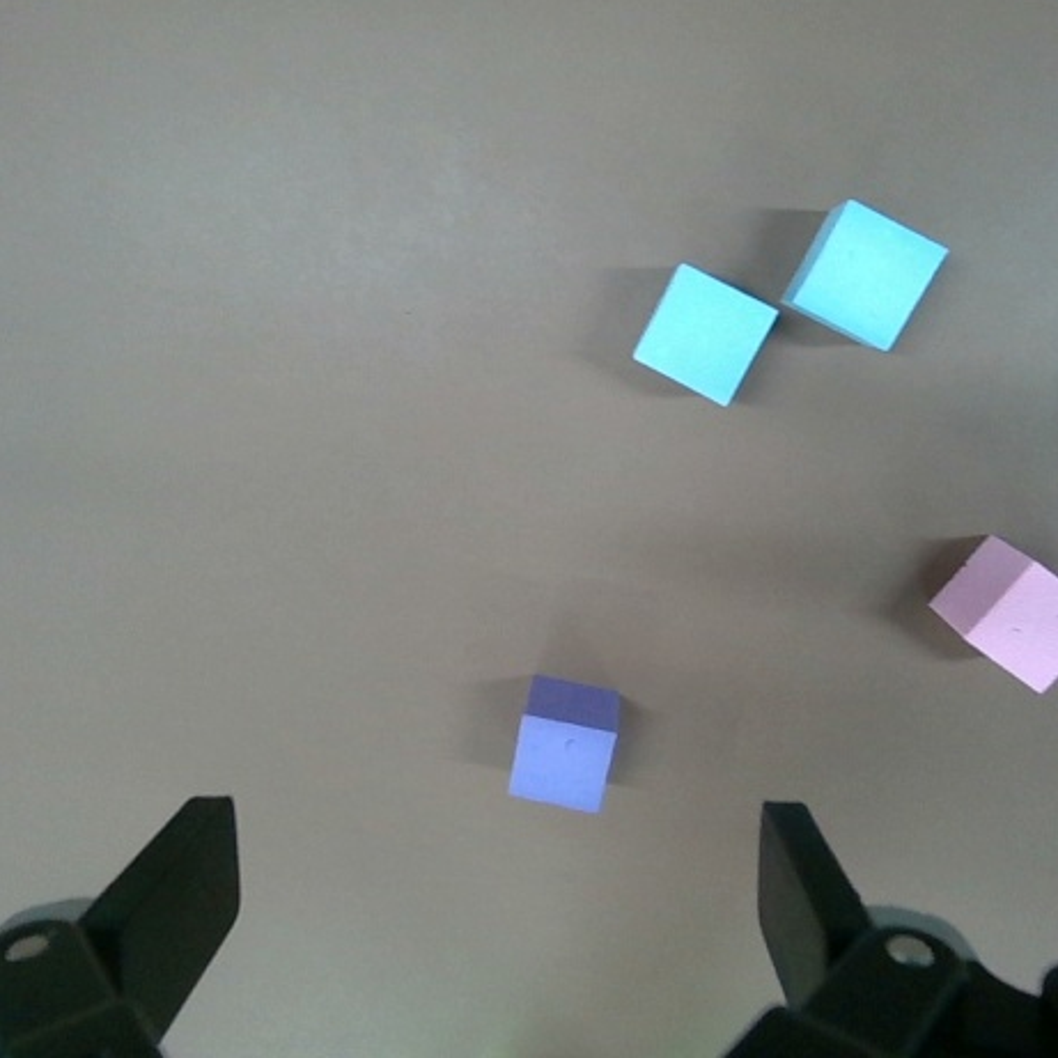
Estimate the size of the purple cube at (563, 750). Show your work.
Real span ≈ 8.0 cm
Opposite edges: (553, 803), (577, 684)
Span in the image = sqrt((577 - 553)^2 + (803 - 684)^2) = 121 px
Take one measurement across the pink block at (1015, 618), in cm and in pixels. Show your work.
Real span ≈ 5.8 cm
Opposite edges: (989, 655), (1049, 574)
Span in the image = sqrt((1049 - 989)^2 + (655 - 574)^2) = 101 px
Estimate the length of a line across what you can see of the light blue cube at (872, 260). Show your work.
Real span ≈ 6.3 cm
Opposite edges: (836, 328), (894, 221)
Span in the image = sqrt((894 - 836)^2 + (328 - 221)^2) = 122 px
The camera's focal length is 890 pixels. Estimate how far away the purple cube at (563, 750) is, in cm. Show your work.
Distance = focal length * real span / span in the image = 890 * 8.0 / 121 = 58.8 cm
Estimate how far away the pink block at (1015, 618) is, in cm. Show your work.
Distance = focal length * real span / span in the image = 890 * 5.8 / 101 = 51.1 cm
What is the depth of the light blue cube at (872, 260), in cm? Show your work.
Distance = focal length * real span / span in the image = 890 * 6.3 / 122 = 46.0 cm
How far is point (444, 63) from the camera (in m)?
0.532
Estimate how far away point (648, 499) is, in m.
0.584
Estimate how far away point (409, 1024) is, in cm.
70.0
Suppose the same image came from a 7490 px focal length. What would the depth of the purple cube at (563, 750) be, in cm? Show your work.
Distance = focal length * real span / span in the image = 7490 * 8.0 / 121 = 495.2 cm
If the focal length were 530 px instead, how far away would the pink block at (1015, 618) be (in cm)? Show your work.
Distance = focal length * real span / span in the image = 530 * 5.8 / 101 = 30.4 cm
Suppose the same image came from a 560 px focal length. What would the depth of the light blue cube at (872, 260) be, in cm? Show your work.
Distance = focal length * real span / span in the image = 560 * 6.3 / 122 = 28.9 cm
